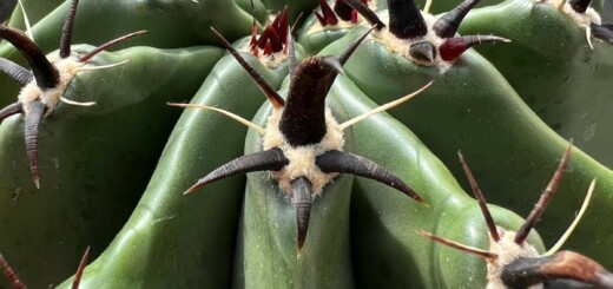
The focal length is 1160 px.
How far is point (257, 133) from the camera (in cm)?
29.8
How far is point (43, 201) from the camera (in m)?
0.345
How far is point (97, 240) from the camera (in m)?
0.360
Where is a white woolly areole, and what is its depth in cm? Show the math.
Location: (302, 153)
Opposite edges: (262, 144), (337, 173)
Size in the image = sqrt((337 - 262)^2 + (173 - 144)^2) = 80 px
Physical size: about 2.0 cm
Depth = focal length * physical size / size in the image = 1160 * 2.0 / 80 = 29.0 cm
